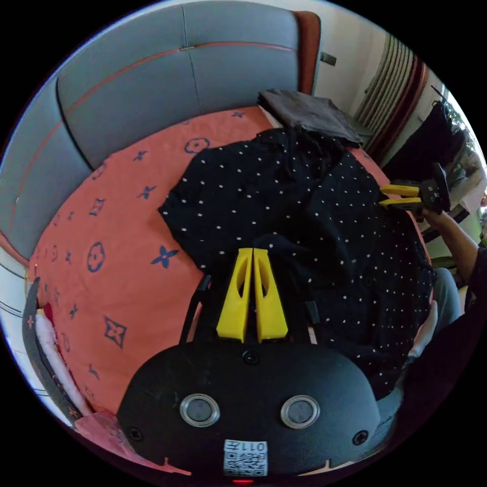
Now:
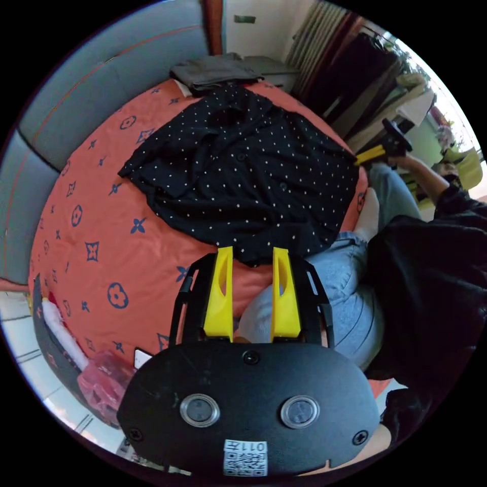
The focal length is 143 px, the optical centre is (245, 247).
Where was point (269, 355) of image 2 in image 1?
on the gripper
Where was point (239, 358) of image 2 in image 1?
on the gripper
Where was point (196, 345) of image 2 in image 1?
on the gripper
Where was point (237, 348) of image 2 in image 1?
on the gripper
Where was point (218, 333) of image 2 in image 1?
on the gripper
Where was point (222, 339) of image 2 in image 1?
on the gripper
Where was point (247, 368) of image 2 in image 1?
on the gripper
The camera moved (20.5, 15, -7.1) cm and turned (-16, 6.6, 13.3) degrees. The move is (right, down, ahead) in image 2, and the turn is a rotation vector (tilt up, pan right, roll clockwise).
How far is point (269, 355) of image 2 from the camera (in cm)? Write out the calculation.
In image 1: it moves with the camera, so can't triangulate
Estimated depth ≈ 4.6 cm
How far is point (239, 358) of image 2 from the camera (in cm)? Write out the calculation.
In image 1: it moves with the camera, so can't triangulate
Estimated depth ≈ 4.5 cm
